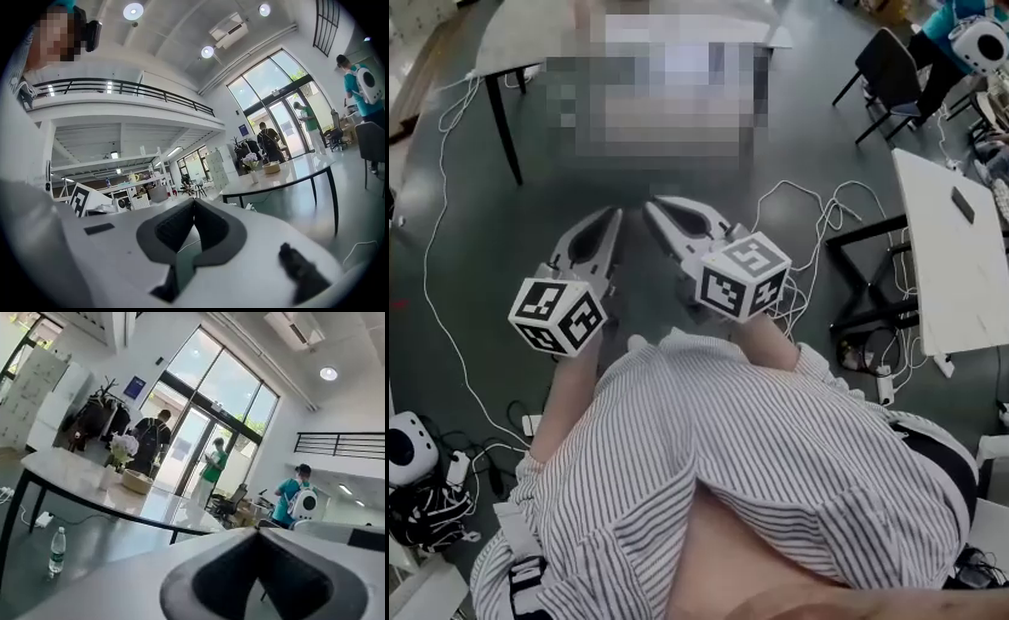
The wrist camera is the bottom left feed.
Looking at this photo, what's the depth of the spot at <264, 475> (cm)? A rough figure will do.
507 centimetres
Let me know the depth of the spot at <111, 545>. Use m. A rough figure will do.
1.76 metres
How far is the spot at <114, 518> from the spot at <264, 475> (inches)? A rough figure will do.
167 inches
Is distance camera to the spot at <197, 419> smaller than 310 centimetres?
No
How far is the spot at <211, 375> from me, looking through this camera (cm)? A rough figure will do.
437 centimetres
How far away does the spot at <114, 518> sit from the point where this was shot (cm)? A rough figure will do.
237 centimetres
